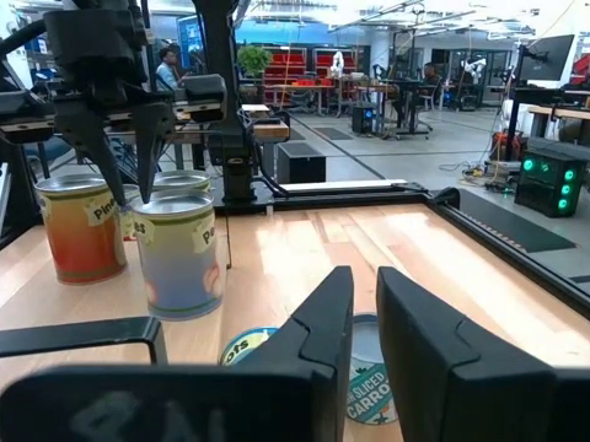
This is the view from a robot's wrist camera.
For this image, is the camera closer to the can near (x=177, y=251) or not, when compared with point (x=583, y=181)? Reply YES or NO. Answer: YES.
I want to know how far point (x=588, y=247) is from the can near (x=177, y=251). Answer: Straight-line distance, point (x=588, y=247) to the can near (x=177, y=251): 286 cm.
Find the depth of point (x=448, y=60). Answer: Point (x=448, y=60) sits 457 cm from the camera.
i need the depth for point (x=482, y=165) Answer: Looking through the camera, point (x=482, y=165) is about 369 cm away.
